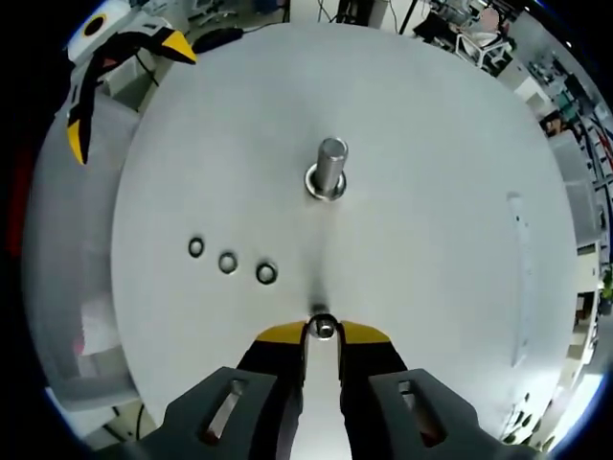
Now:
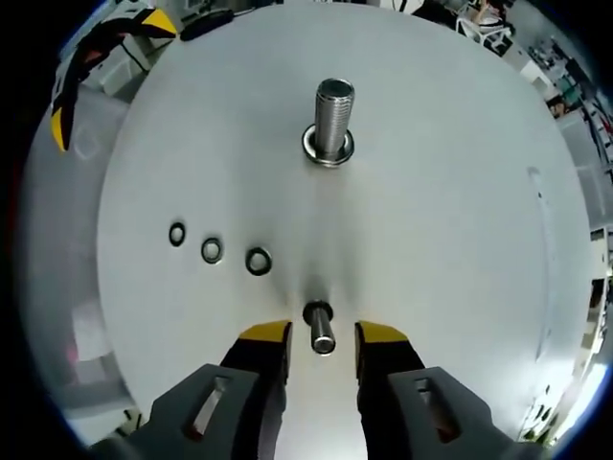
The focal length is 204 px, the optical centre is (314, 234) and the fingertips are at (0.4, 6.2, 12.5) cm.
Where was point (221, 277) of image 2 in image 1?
[235, 286]
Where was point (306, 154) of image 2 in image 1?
[306, 190]
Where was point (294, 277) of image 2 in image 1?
[296, 287]
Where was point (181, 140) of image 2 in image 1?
[194, 160]
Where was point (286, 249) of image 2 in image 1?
[290, 265]
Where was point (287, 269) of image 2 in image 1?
[290, 281]
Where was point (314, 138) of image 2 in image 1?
[314, 176]
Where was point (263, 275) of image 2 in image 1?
[271, 284]
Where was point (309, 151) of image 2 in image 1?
[310, 188]
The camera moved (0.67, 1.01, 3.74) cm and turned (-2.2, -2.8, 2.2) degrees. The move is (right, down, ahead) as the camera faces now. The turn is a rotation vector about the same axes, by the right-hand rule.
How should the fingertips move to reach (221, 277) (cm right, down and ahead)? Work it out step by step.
In image 1: (235, 286)
Lens distortion: small
With the camera's turn undone = (235, 286) rotated by (2.2, 2.8, -2.2) degrees = (249, 280)
Shift in x = 249 - 221 = 28 px
Pixels from centre = 249 - 314 = -65 px
Depth = (focal length × move right - pixels from centre × move ahead) / shift = (204 × 0.67 - (-65) × 3.74) / 28 = (136.68 - (-243.1)) / 28 = 379.78 / 28 = 13.6 cm
Right of the camera ≈ -6.8 cm
Down from the camera ≈ 3.2 cm
From the fingertips = (right, down, depth) - fingertips = (-6.8, 3.2, 13.6) - (0.4, 6.2, 12.5) = (-7.2, -3.0, 1.1) cm
Between the fingers? no
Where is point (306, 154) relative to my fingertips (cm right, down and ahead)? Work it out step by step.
In image 1: (306, 190)
Lens distortion: too large to triangulate
Depth ≈ 13.6 cm
Right of the camera ≈ -0.6 cm
Down from the camera ≈ -5.6 cm
From the fingertips = (right, down, depth) - fingertips = (-0.6, -5.6, 13.6) - (0.4, 6.2, 12.5) = (-1.0, -11.8, 1.1) cm
Between the fingers? no
